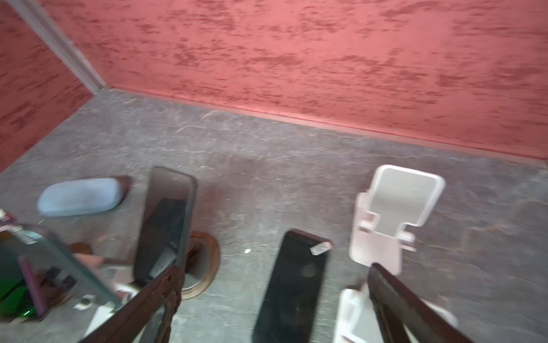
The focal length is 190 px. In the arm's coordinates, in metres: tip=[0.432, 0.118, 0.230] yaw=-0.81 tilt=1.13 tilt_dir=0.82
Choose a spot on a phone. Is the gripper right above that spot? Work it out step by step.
Phone: pixel (288, 309)
Spot straight below the gripper: (288, 307)
Error right in the image ≈ -0.001 m
Error up in the image ≈ -0.002 m
Image right, in the arm's axes = (cos(yaw), sin(yaw)) = (cos(-0.81), sin(-0.81)) = (0.689, -0.724)
Image up, in the arm's axes = (-sin(yaw), cos(yaw)) = (0.724, 0.689)
Move = error right × image right + error up × image up = -0.001 × (0.689, -0.724) + (-0.002) × (0.724, 0.689) = (-0.002, -0.001) m
New position = tip + move = (0.432, 0.118) + (-0.002, -0.001) = (0.430, 0.117) m
Length of the move = √((-0.002)² + (-0.001)²) = 0.002 m
Lined up (within 0.02 m)? 0.002 < 0.02, so yes
